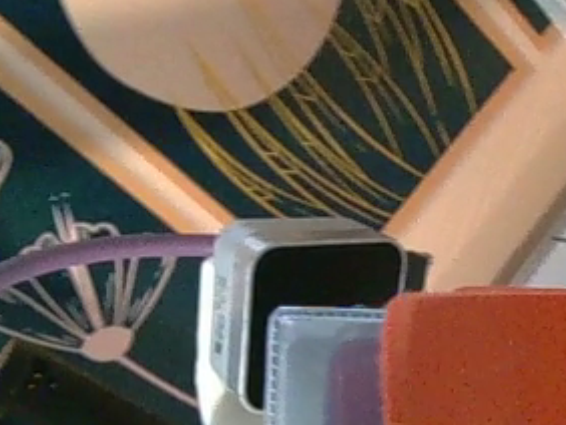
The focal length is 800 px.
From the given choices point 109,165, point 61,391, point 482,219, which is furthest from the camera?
point 482,219

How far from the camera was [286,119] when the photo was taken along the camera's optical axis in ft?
2.462

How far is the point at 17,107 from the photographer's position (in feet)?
2.255

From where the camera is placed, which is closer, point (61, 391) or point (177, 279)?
point (61, 391)

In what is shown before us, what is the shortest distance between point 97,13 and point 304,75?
183 mm

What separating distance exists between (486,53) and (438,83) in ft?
0.209

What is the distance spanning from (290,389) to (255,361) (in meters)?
0.077

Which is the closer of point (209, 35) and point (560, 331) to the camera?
point (560, 331)

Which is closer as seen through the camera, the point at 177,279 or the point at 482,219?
the point at 177,279

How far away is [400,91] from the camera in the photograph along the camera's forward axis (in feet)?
2.558

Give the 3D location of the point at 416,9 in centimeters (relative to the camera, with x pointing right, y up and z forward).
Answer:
(13.1, 19.8, 77.9)

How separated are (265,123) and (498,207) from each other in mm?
262

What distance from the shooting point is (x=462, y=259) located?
808mm

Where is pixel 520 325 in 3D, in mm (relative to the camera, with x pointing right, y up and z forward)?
(30, -14, 98)

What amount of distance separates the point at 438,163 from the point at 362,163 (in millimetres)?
83

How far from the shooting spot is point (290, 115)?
0.752m

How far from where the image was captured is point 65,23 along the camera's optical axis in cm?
69.5

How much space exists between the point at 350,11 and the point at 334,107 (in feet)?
0.299

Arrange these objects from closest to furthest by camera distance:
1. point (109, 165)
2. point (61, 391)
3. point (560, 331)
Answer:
point (560, 331) → point (61, 391) → point (109, 165)

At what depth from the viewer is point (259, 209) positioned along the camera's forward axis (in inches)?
29.48

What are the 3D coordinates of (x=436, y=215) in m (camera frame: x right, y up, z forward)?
(0.157, -0.003, 0.798)

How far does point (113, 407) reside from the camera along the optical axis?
256 millimetres

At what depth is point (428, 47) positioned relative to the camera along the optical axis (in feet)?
2.578
